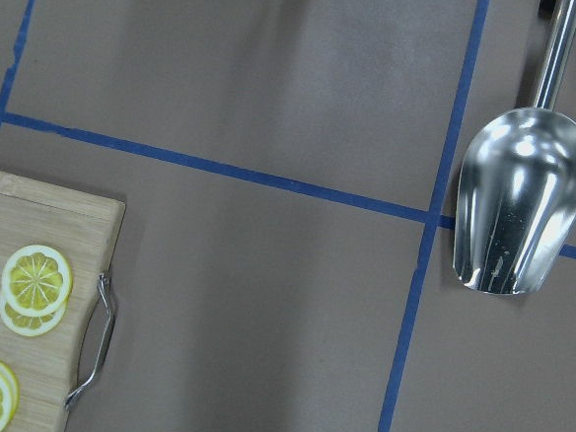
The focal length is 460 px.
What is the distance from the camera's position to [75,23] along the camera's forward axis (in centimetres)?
42.2

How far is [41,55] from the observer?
1.385 ft

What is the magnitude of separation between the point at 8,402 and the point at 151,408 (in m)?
0.113

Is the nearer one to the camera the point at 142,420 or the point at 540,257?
the point at 540,257

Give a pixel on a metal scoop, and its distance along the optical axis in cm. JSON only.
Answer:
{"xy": [516, 208], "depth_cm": 33.9}

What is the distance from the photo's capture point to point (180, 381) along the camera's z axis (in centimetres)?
38.6

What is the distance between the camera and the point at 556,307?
0.366 meters

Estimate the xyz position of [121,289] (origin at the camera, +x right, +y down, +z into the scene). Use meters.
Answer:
(-0.143, 0.063, 0.396)

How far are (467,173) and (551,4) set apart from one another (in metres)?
0.172

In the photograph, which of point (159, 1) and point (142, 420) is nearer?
point (142, 420)

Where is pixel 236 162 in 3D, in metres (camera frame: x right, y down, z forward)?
(-0.045, -0.047, 0.398)

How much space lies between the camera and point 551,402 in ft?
1.182

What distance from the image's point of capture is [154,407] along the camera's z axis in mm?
385

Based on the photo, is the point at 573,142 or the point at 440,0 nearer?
the point at 573,142

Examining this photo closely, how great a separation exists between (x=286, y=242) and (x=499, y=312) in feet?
0.607

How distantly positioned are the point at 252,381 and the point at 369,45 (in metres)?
0.305

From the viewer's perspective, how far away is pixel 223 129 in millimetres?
402

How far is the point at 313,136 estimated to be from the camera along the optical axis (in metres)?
0.395
